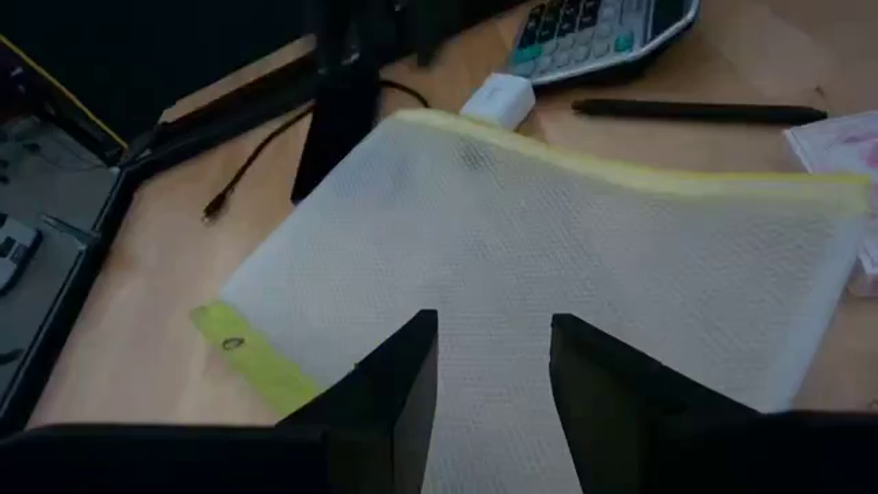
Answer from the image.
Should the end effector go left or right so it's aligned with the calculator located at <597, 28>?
In the photo, the calculator located at <597, 28> is found to the right of the gripper.

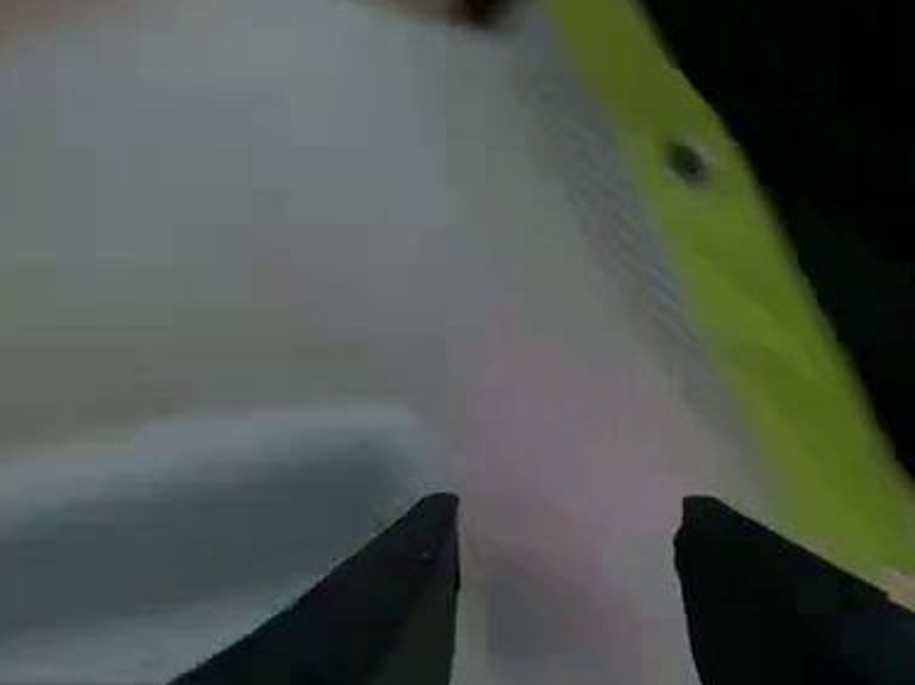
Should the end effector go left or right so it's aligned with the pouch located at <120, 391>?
In the photo, the pouch located at <120, 391> is found to the left of the gripper.

